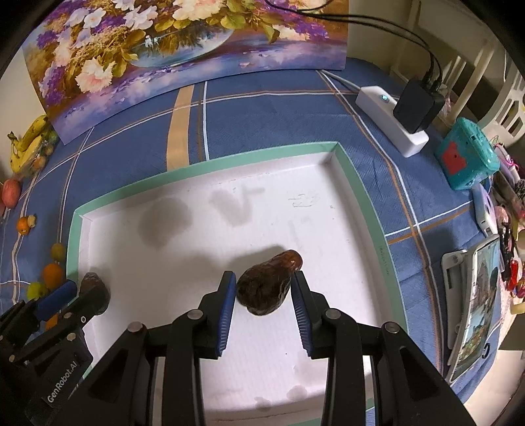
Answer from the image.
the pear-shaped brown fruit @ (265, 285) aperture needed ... 3 centimetres
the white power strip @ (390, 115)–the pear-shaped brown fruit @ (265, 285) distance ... 25 centimetres
